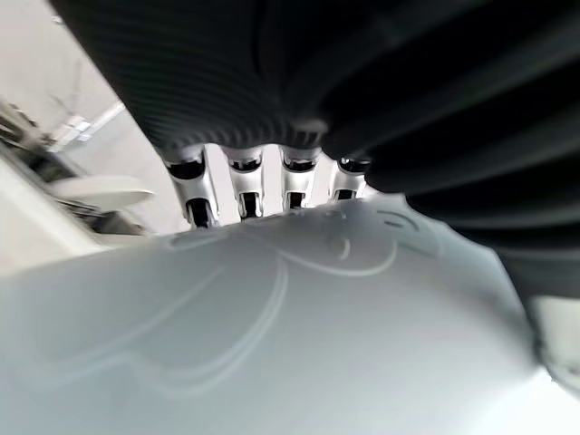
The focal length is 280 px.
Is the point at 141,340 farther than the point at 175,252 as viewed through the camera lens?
No

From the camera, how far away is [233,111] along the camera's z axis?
80 mm

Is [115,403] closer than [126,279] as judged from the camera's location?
Yes

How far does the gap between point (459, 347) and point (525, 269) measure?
1.10 inches

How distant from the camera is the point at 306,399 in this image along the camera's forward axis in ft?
0.23

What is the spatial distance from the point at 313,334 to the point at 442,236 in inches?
2.45

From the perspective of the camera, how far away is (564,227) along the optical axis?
0.06 m

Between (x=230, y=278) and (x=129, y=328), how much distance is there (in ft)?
0.10

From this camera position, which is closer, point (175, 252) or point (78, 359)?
point (78, 359)

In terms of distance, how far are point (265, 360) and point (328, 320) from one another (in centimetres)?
2.1

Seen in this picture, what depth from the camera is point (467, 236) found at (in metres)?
0.08

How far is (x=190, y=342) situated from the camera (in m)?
0.08

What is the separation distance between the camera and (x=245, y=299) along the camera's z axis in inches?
3.36

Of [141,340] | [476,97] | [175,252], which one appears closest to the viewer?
[476,97]

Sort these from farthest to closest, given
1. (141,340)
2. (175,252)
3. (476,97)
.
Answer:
(175,252)
(141,340)
(476,97)

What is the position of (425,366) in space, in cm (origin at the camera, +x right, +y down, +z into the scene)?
(3.4, 3.6, 7.8)

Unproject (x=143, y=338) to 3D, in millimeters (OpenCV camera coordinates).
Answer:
(-41, 27, 76)

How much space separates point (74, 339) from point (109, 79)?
0.07 metres

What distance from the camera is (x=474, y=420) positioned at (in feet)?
0.25

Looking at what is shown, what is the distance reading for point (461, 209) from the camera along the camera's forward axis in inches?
2.81

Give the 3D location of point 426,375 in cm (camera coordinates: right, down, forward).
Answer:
(3.4, 3.8, 7.7)

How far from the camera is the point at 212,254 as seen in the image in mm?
98

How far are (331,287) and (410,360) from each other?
2.9cm
